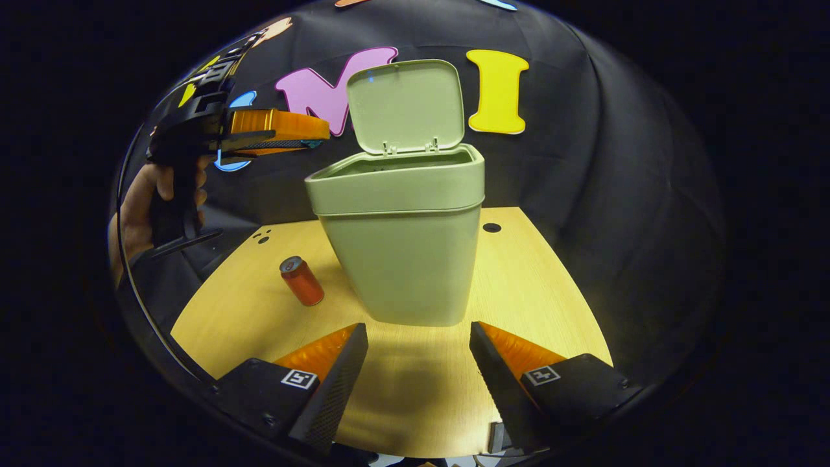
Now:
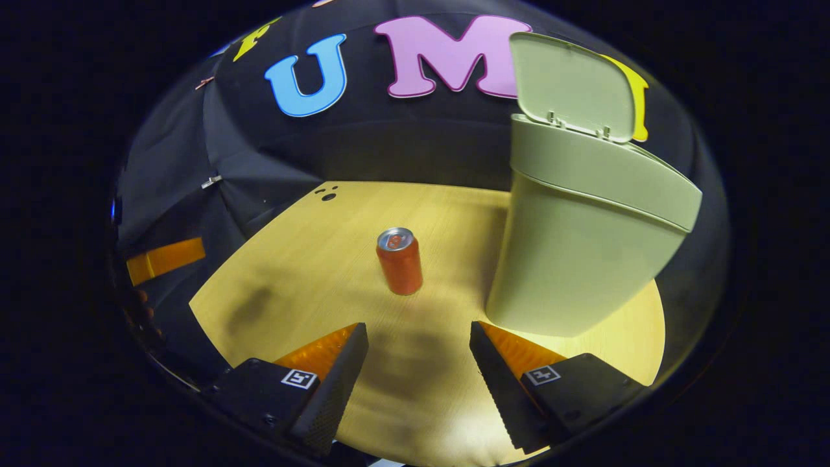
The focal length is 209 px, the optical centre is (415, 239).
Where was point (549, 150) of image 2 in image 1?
[314, 193]
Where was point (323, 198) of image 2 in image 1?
[259, 241]
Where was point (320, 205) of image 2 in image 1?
[256, 248]
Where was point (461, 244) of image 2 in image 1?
hidden
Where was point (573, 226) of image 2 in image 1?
[353, 233]
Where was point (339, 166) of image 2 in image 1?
[270, 211]
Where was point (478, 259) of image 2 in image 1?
hidden
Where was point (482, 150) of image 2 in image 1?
hidden
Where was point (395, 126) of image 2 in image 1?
[300, 173]
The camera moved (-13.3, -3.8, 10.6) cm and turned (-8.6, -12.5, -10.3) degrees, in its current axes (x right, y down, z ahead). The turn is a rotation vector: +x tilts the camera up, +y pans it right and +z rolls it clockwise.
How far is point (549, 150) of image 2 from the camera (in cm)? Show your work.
Match in image 1: (314, 193)
Lens distortion: too large to triangulate
Estimated depth ≈ 10.0 cm
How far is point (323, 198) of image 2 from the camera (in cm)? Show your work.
Match in image 1: (259, 241)
Lens distortion: too large to triangulate
Estimated depth ≈ 69.3 cm
